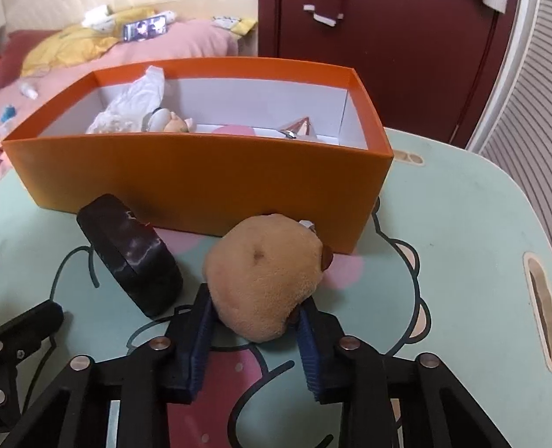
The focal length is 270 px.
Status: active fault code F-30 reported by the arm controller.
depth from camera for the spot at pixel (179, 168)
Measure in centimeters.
11 cm

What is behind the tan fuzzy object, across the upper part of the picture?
An orange-brown open box

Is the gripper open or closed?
Partly open, around a tan object

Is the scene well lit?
Yes, the scene is evenly and brightly lit.

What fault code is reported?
The reported fault code is F-30.

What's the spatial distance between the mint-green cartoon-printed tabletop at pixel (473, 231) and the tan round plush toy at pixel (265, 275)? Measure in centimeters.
17 cm

